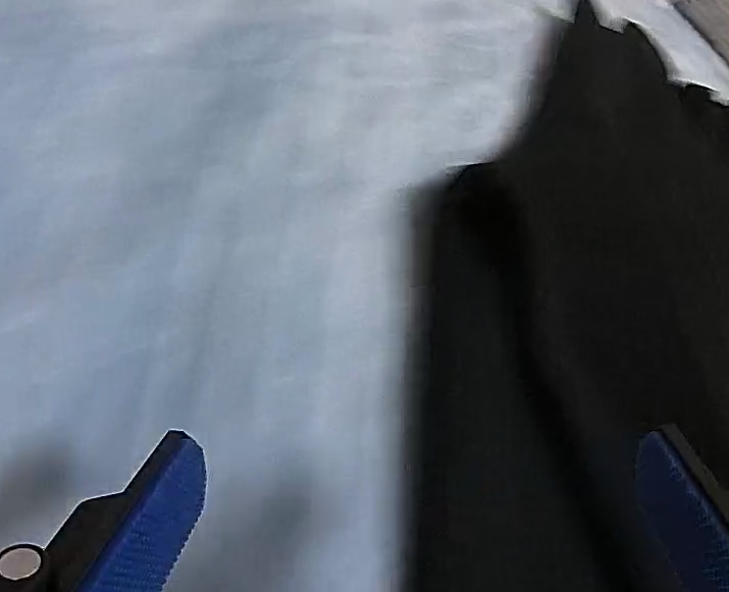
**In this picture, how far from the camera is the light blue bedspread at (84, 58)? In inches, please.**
Roughly 8.1 inches from the viewpoint.

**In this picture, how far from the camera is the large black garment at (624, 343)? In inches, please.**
Roughly 10.1 inches from the viewpoint.

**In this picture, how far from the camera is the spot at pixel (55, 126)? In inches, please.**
Roughly 7.5 inches from the viewpoint.

